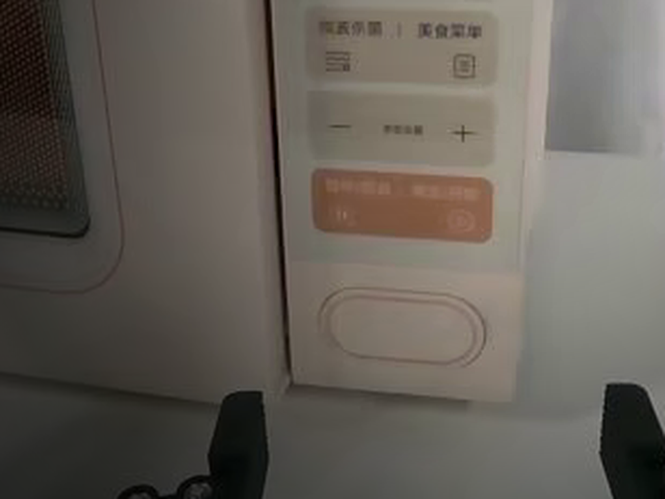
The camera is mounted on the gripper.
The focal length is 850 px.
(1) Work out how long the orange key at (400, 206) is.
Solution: 5.9 cm
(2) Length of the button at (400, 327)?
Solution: 5.8 cm
